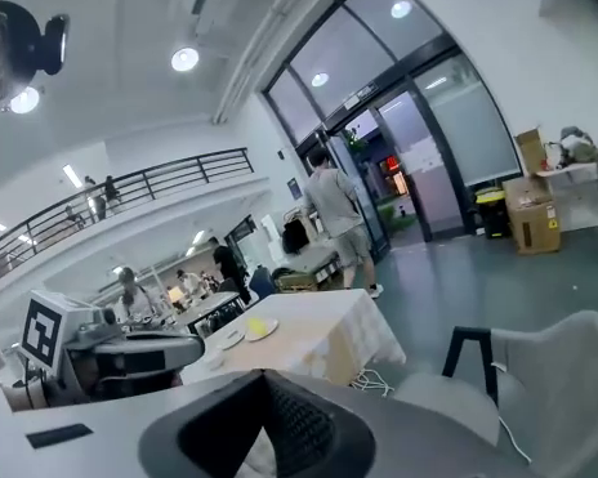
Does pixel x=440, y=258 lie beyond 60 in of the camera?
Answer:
Yes.
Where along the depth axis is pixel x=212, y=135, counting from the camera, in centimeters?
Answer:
472 cm.
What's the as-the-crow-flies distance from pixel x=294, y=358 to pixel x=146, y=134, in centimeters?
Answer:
564 cm.
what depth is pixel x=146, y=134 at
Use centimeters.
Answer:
368 cm.
